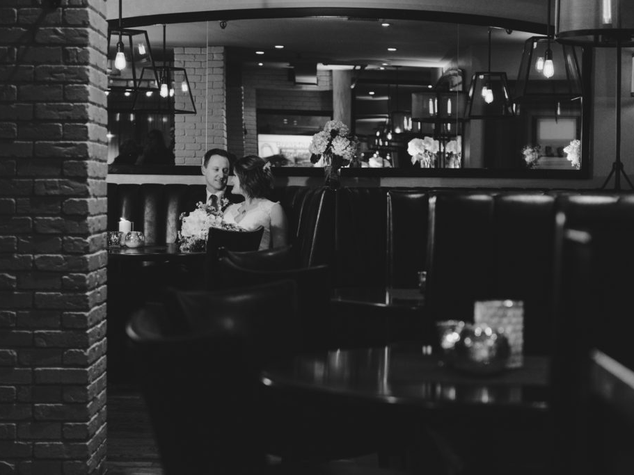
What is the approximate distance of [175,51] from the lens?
7.51m

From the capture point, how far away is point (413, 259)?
448cm

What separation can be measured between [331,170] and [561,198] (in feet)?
11.4

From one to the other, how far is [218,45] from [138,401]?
13.4 ft

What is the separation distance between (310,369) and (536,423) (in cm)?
52

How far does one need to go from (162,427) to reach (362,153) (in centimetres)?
567

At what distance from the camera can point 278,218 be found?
5478mm

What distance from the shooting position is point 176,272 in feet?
18.9

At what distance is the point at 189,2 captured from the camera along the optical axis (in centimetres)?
687

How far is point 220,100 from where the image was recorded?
7.65 m

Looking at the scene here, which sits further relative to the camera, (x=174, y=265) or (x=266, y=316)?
(x=174, y=265)

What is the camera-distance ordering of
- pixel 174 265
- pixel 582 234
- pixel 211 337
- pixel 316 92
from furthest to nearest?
pixel 316 92 → pixel 174 265 → pixel 211 337 → pixel 582 234

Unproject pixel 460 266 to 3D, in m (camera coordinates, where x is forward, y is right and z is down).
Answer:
(2.79, 0.48, 0.10)

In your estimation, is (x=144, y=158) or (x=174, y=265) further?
(x=144, y=158)

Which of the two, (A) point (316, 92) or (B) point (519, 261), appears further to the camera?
(A) point (316, 92)

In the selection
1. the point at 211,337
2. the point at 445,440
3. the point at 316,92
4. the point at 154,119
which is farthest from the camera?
the point at 154,119

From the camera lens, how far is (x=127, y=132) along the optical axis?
14.7 metres

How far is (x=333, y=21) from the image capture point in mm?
7221

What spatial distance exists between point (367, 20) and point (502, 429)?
16.9 feet

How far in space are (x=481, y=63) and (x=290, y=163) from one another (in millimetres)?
2870

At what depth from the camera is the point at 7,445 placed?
131 inches

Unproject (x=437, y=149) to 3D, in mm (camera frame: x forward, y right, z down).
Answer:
(6937, 1006, -738)

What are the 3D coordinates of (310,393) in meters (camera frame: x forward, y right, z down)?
(1.74, -0.01, 0.33)
